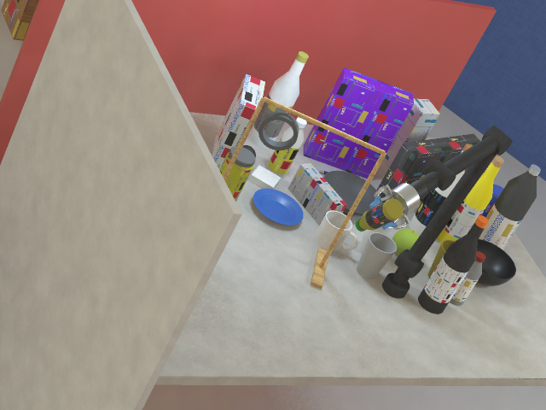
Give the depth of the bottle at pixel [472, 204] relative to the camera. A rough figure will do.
4.5m.

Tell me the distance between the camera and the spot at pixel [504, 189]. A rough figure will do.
4.5m.

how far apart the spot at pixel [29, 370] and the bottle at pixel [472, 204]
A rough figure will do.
1.3m.

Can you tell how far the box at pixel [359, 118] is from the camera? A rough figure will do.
4.5m.

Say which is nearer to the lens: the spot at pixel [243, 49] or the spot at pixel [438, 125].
The spot at pixel [243, 49].

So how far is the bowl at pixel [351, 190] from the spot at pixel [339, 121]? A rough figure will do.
0.2m.

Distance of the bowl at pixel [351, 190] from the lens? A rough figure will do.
4.5m.

